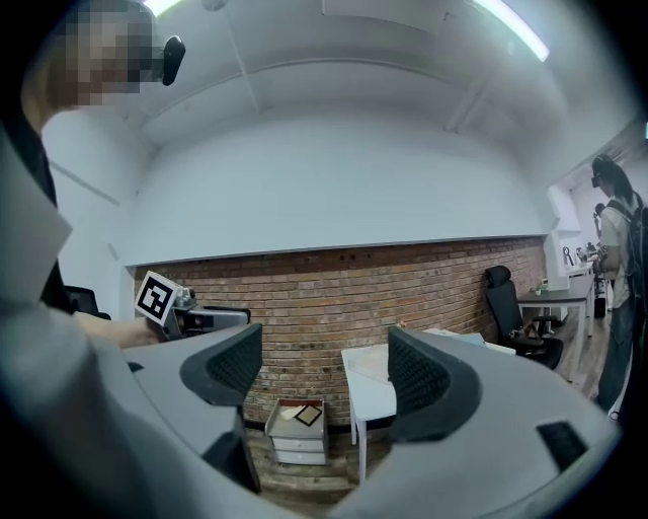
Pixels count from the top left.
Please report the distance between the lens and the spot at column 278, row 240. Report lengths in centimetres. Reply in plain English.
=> The spot at column 278, row 240 sits 94.6 cm from the camera.
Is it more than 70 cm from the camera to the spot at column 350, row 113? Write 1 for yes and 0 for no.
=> 1
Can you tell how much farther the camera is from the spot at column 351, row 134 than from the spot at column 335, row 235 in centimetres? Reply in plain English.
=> The spot at column 351, row 134 sits deeper in the scene than the spot at column 335, row 235, by 19.0 cm.
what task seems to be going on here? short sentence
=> A person wearing a headset seems to be handling a device with a black and white square marker on it at a desk.
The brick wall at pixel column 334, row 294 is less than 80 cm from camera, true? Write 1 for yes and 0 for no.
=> 0
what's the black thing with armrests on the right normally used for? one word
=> Sitting
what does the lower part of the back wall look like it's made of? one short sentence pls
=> It looks like it's made of brown bricks.
